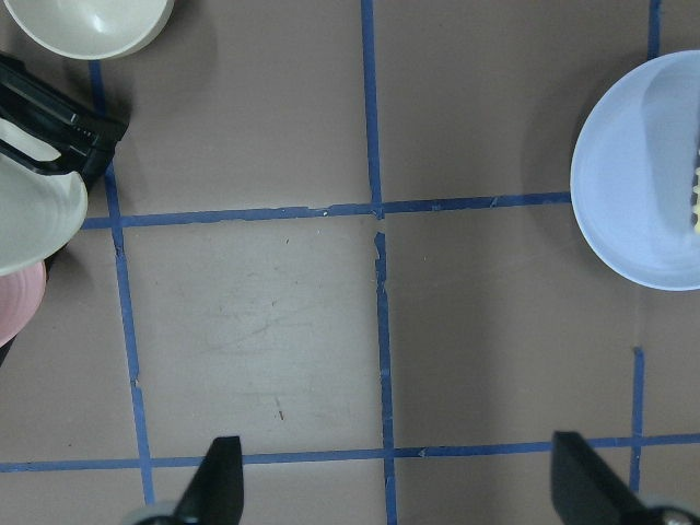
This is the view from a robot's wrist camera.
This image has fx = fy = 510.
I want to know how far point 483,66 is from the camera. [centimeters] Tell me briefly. Maybe 44.0 cm.
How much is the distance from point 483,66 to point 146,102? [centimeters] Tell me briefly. My estimate is 29.8 cm.
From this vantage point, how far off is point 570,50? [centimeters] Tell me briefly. Point 570,50 sits about 43.7 cm away.
